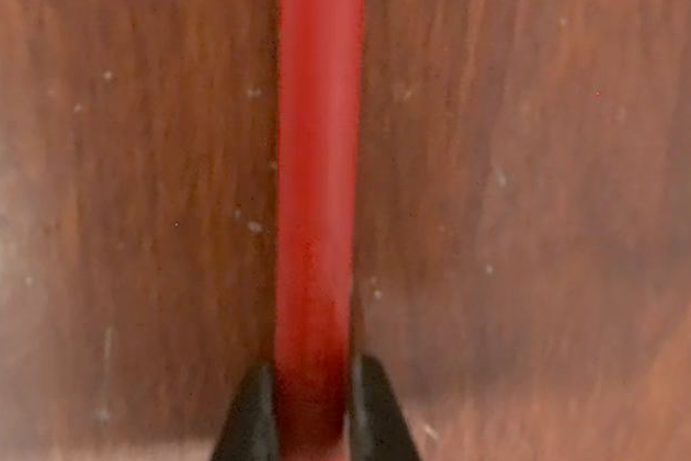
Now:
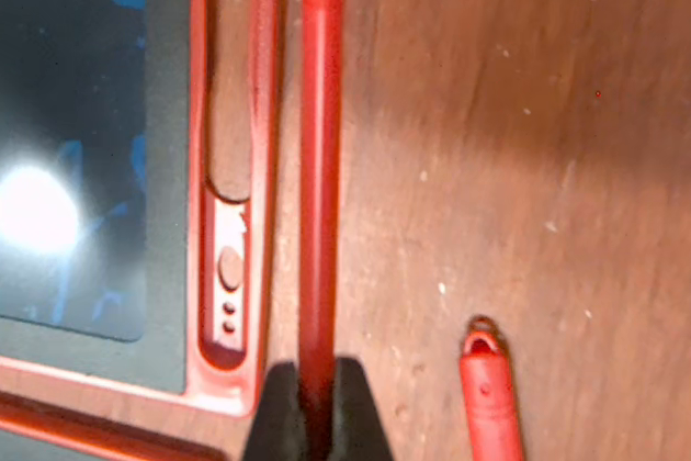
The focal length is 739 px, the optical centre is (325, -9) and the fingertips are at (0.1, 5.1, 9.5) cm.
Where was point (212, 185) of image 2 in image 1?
out of view
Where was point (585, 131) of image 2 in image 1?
[115, 286]
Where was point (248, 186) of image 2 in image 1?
out of view
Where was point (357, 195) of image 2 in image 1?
out of view
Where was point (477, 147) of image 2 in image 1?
out of view
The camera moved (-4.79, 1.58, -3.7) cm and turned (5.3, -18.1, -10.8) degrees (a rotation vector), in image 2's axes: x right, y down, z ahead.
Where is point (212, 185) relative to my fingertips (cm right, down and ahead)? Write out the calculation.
Same point in image 1: out of view, so can't triangulate
Depth: about 14.4 cm
Right of the camera: about -2.2 cm
Down from the camera: about 3.5 cm
From the fingertips = (right, down, depth) - fingertips = (-2.2, 3.5, 14.4) - (0.1, 5.1, 9.5) = (-2.3, -1.6, 4.9) cm
Between the fingers? no
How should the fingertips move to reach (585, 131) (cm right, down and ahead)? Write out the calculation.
Same point in image 1: (115, 286)
Lens distortion: small
With the camera's turn undone = (115, 286) rotated by (-5.3, 18.1, 10.8) degrees = (292, 328)
Disparity in x = 292 - 585 = -293 px
Pixels from centre = 292 - 325 = -33 px
Depth = (focal length * move right - pixels from centre * move ahead) / disparity = (739 * (-4.79) - (-33) * (-3.7)) / (-293) = (-3539.81 - 122.1) / (-293) = -3661.91 / (-293) = 12.5 cm
Right of the camera: about 4.4 cm
Down from the camera: about 2.2 cm
From the fingertips = (right, down, depth) - fingertips = (4.4, 2.2, 12.5) - (0.1, 5.1, 9.5) = (4.3, -2.9, 3.0) cm
Between the fingers? no
